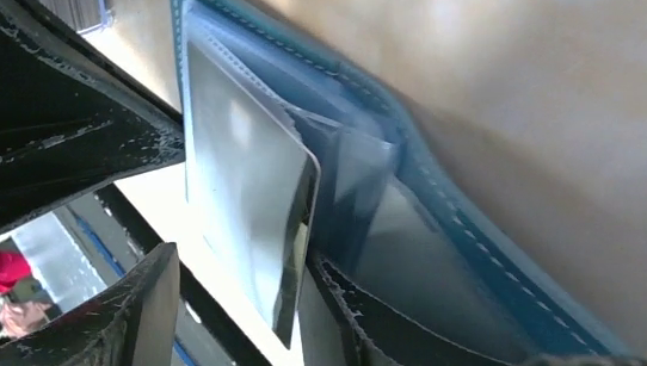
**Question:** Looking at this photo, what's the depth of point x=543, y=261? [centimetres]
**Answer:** 10.3 centimetres

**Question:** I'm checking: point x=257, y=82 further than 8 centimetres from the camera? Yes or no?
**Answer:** yes

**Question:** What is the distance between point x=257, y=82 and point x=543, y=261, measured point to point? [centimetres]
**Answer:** 7.0 centimetres

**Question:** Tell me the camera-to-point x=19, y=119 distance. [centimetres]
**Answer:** 12.9 centimetres

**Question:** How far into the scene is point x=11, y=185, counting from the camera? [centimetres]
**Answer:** 13.8 centimetres

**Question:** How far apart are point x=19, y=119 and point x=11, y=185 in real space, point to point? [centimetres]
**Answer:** 2.2 centimetres

